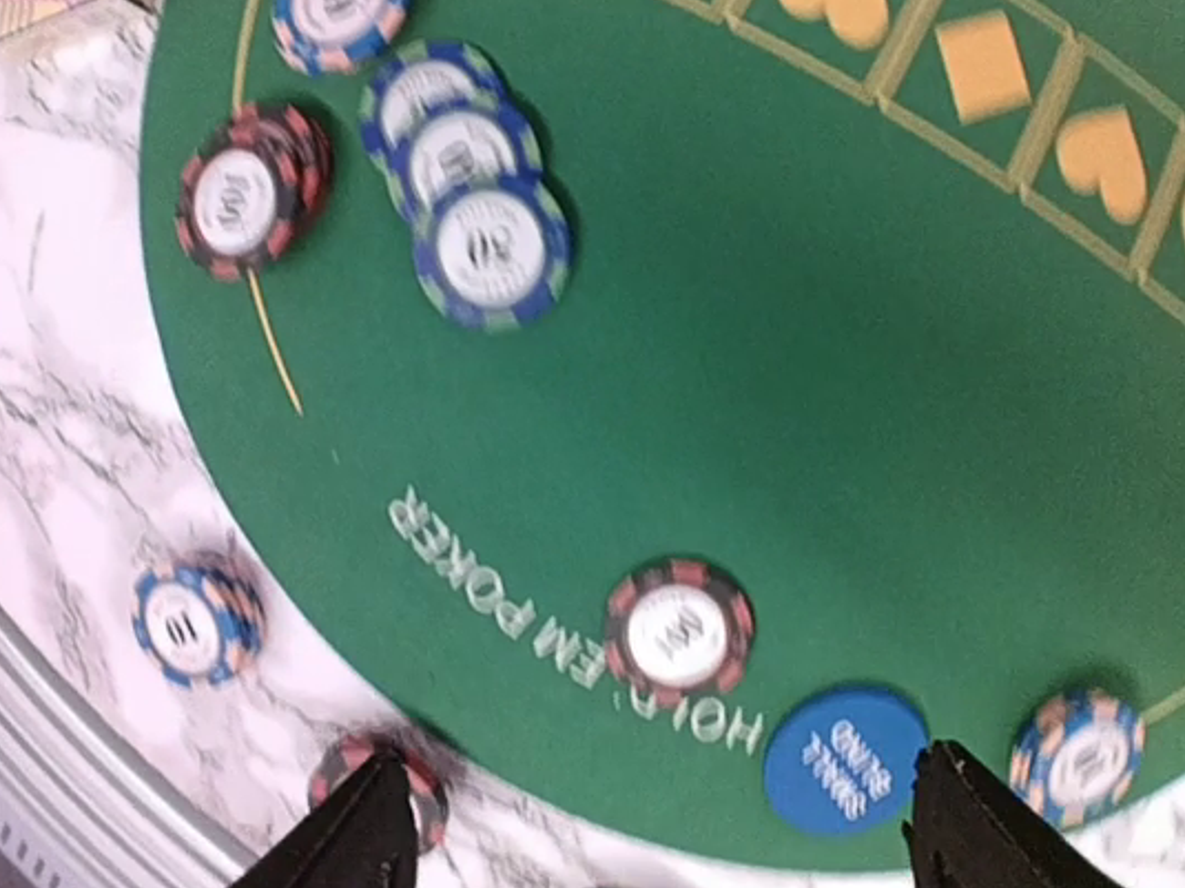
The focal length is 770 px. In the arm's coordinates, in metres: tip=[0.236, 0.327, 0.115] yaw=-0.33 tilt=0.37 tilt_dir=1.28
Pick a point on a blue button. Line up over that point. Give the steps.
Blue button: at (840, 760)
Spot straight below the gripper: (666, 581)
Offset right in the image ≈ 0.049 m
Offset up in the image ≈ -0.055 m
Image right, in the arm's axes = (cos(yaw), sin(yaw)) = (cos(-0.33), sin(-0.33)) = (0.946, -0.324)
Image up, in the arm's axes = (-sin(yaw), cos(yaw)) = (0.324, 0.946)
Move = offset right × image right + offset up × image up = 0.049 × (0.946, -0.324) + (-0.055) × (0.324, 0.946) = (0.029, -0.068) m
Goal = tip + move = (0.236, 0.327) + (0.029, -0.068) = (0.265, 0.259) m
Length of the move = √(0.029² + (-0.068)²) = 0.074 m
Lined up before the move (within 0.02 m)? 0.074 ≥ 0.02, so no
